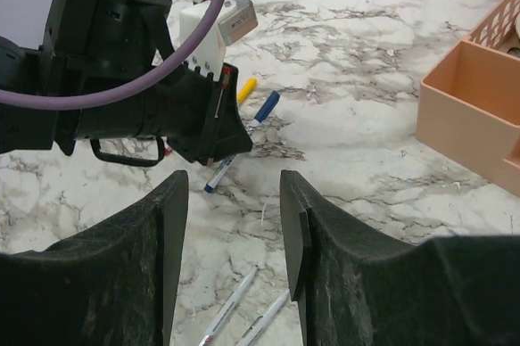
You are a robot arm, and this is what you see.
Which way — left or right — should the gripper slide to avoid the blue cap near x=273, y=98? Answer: Left.
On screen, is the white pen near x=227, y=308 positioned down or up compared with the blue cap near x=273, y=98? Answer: Down.
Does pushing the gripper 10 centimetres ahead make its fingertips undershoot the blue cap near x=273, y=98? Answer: Yep.
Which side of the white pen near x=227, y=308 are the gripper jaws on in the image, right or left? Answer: Right.
